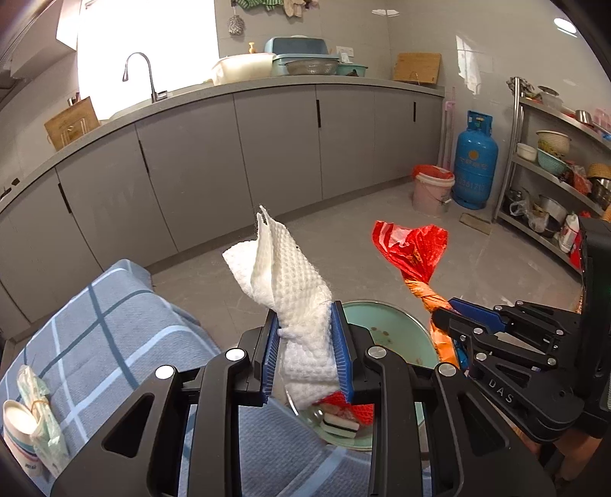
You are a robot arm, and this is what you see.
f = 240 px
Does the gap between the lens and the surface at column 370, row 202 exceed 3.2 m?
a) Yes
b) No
b
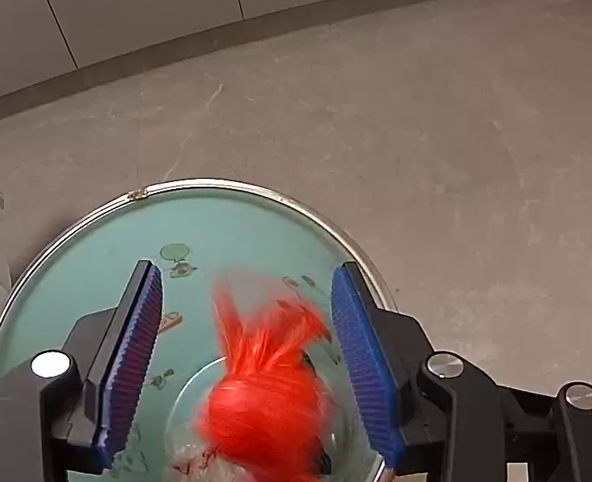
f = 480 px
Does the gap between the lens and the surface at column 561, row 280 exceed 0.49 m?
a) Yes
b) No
a
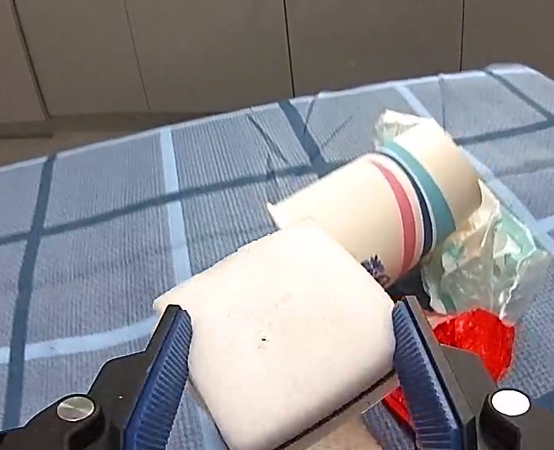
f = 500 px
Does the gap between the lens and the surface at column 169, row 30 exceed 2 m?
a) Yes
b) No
b
